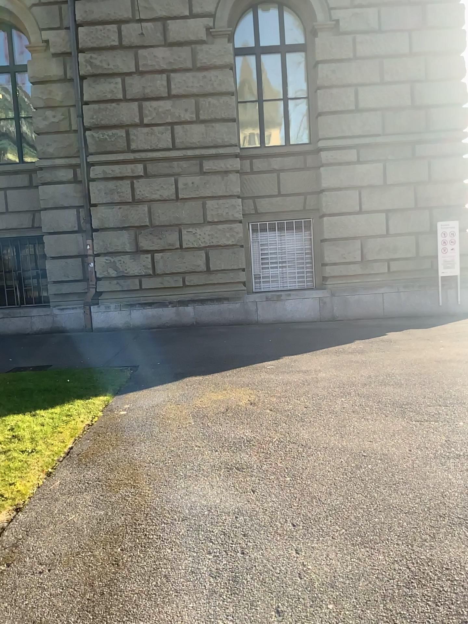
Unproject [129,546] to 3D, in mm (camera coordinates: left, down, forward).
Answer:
(523, 1213, 2604)

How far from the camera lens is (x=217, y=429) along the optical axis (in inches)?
170

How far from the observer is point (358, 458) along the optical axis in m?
3.53

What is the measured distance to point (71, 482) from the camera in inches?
132

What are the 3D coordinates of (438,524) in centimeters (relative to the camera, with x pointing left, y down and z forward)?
(-106, 113, 267)

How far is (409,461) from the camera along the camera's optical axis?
11.3 ft

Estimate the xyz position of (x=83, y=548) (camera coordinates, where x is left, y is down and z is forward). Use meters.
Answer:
(0.76, 1.23, 2.61)

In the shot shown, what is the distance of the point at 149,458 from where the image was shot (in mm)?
3727

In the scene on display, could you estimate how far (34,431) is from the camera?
4355mm

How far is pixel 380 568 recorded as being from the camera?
7.68ft

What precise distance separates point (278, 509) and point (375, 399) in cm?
225

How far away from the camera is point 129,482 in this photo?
3.33 m

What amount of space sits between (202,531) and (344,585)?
789 mm

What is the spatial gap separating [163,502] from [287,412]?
1.88 meters

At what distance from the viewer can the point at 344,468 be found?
11.1 feet
